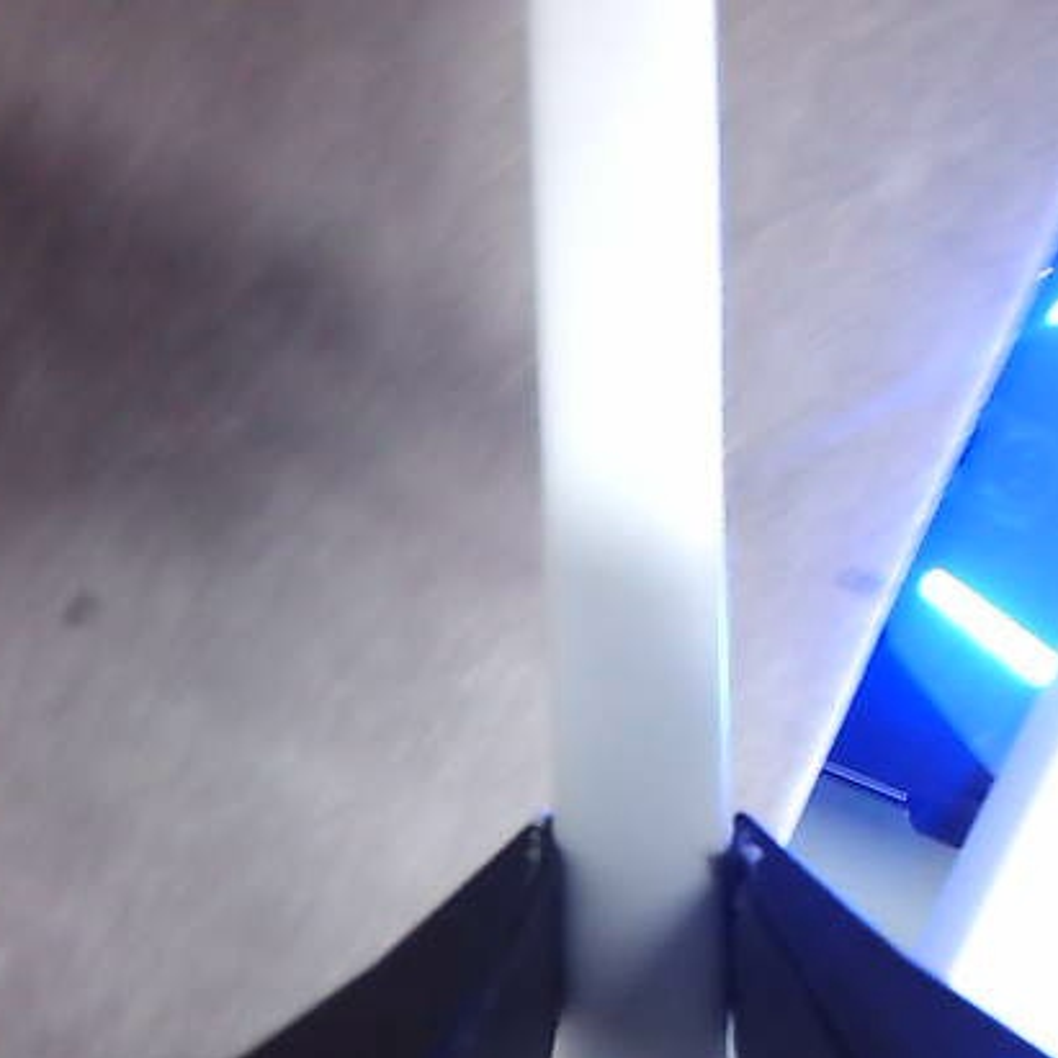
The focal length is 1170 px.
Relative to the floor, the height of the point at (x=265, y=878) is 0.0 cm.
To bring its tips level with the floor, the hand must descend 12.4 cm.
